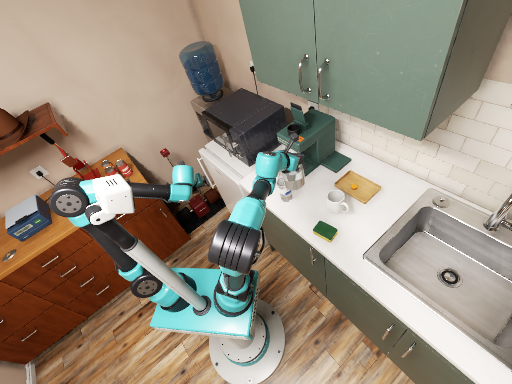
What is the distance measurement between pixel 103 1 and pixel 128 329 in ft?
7.677

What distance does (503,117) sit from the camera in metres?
0.855

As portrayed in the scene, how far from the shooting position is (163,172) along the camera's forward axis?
251.3cm

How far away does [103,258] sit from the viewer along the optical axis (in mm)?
1901

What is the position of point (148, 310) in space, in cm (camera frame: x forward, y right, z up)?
(212.1, -88.2, -97.3)

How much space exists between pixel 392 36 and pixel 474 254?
1.011 m

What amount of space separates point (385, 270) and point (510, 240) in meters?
0.481

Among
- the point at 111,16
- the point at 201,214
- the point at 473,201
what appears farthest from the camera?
the point at 201,214

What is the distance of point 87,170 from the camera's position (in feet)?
6.666

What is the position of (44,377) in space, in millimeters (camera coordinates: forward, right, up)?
(1961, -1605, -1408)

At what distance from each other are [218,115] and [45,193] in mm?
1467

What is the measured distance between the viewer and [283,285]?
78.80 inches

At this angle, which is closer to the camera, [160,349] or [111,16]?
[111,16]

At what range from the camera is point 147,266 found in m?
0.830

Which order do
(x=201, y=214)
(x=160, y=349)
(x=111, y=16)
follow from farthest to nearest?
(x=201, y=214), (x=160, y=349), (x=111, y=16)

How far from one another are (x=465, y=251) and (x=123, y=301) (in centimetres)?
243.3

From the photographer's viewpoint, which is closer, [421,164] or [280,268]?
[421,164]

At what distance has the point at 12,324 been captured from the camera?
1.723m

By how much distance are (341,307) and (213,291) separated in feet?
2.750

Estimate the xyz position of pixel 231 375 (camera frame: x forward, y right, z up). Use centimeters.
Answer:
(165.5, -15.7, -117.6)

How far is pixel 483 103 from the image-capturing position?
2.873ft

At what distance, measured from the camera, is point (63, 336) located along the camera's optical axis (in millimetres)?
2142
